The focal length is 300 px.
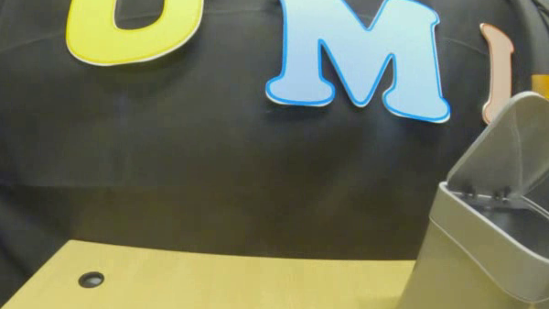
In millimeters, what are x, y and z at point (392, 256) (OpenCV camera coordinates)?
(289, 251, 617)

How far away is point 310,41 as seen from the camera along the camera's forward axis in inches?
20.57

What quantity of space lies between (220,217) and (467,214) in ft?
1.489

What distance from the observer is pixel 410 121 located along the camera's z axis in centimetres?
55.9

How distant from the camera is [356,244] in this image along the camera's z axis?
1.979 ft

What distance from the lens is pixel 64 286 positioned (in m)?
0.407

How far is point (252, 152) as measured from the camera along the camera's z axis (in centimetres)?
55.2

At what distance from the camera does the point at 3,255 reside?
1.694 feet

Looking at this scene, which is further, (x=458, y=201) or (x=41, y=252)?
(x=41, y=252)

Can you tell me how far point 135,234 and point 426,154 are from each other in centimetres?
66.3

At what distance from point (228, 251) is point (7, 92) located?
2.246 ft

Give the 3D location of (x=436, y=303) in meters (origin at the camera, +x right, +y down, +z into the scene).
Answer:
(0.217, 0.189, 0.282)

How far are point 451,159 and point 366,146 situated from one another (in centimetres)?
21.7

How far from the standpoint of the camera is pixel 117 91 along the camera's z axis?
50.7cm

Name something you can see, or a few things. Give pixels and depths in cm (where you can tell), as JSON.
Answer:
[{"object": "garbage bin", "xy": [481, 281]}, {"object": "raised lid", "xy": [518, 144]}, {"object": "desktop", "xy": [216, 291], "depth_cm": 48.8}]

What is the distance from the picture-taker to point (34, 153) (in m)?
0.501

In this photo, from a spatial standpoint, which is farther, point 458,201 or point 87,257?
point 87,257
